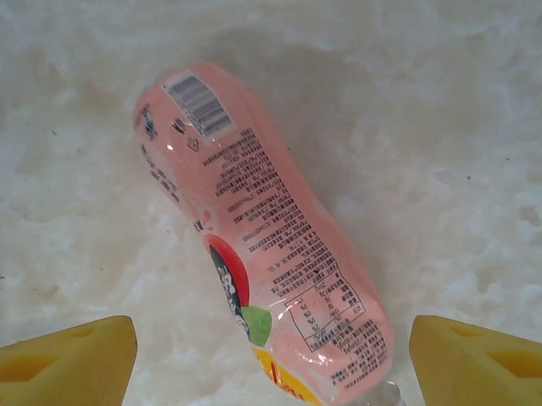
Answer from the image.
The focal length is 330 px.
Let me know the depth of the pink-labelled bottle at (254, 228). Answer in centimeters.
roughly 15 centimeters

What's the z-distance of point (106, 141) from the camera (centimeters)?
roughly 22 centimeters

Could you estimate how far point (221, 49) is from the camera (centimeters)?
roughly 22 centimeters

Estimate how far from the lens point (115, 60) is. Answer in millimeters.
roughly 225 millimeters

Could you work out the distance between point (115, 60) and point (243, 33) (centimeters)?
roughly 9 centimeters

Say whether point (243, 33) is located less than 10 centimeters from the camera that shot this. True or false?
false

